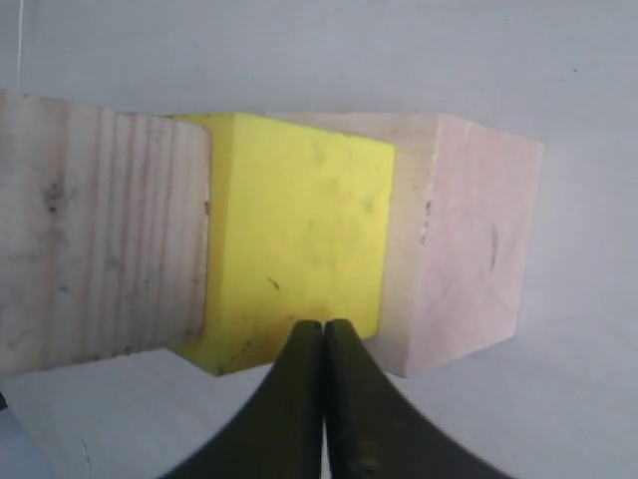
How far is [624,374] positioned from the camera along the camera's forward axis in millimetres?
174

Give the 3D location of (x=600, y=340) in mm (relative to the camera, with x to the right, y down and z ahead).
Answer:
(102, 44, 180)

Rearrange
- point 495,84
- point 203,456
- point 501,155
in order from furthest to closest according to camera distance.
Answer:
point 495,84
point 501,155
point 203,456

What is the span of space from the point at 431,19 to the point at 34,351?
207mm

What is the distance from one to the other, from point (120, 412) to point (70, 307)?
1.384ft

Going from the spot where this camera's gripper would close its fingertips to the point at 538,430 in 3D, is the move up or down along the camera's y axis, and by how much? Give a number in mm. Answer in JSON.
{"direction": "down", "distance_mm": 49}

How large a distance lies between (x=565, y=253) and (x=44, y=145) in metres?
0.17

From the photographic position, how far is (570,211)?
186 millimetres

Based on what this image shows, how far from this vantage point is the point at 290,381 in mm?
88

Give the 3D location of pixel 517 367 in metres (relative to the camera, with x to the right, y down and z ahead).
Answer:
(0.081, 0.060, 0.201)

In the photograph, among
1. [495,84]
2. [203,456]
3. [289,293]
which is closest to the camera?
[203,456]

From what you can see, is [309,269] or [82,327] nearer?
[82,327]

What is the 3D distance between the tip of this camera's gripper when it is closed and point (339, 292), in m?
0.02

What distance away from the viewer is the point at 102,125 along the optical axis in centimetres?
9.3

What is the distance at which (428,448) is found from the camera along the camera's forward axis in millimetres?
67

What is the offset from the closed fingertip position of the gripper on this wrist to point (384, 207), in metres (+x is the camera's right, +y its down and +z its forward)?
(0.018, -0.037, 0.025)

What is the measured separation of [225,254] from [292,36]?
8.56 inches

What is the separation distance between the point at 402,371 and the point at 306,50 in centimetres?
20.1

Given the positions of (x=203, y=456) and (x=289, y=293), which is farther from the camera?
(x=289, y=293)

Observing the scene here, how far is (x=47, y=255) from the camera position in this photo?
0.09 metres

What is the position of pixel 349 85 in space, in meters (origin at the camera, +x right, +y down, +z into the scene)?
(0.017, -0.071, 0.262)

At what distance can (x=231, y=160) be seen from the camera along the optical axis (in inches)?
4.20

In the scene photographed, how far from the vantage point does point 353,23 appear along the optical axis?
0.850 ft

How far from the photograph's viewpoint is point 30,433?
2.095ft

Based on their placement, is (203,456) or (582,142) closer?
(203,456)

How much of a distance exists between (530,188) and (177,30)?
0.30m

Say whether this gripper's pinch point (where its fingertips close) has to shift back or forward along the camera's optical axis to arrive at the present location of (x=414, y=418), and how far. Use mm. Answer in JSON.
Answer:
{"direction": "back", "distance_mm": 44}
